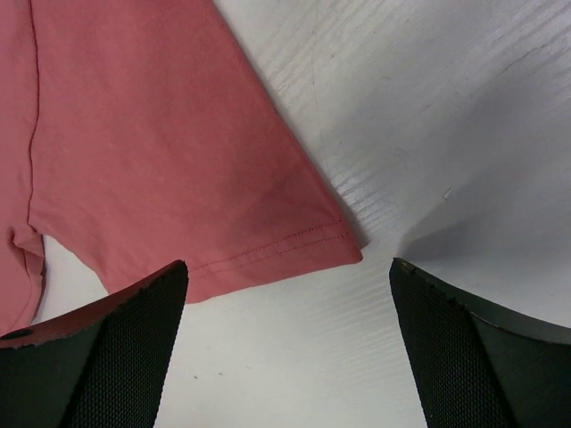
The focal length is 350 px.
Q1. what depth is the spot at pixel column 500, row 23 at
(A) 9.8 cm
(B) 20.3 cm
(C) 42.1 cm
(D) 87.5 cm
A1. A

Q2. camera to the spot at pixel column 369, row 292 distance pls
(A) 8.1 cm
(B) 16.7 cm
A2. B

Q3. Which is at a greater distance from the camera, the spot at pixel column 415, row 126 or the spot at pixel column 228, row 244?
(A) the spot at pixel column 415, row 126
(B) the spot at pixel column 228, row 244
A3. B

Q4. Please report the distance between the lens and the spot at pixel column 369, row 129.
(A) 25.9 cm
(B) 12.7 cm
(C) 53.1 cm
A4. B

Q5. Can you measure the spot at pixel column 415, row 126 to the spot at pixel column 369, row 129? In centimetres, please.
A5. 1.6 cm.

Q6. How far into the scene is the spot at pixel column 394, row 163, counting from the camera?
(A) 22.2 cm
(B) 13.0 cm
(C) 7.6 cm
(D) 4.4 cm
A6. B

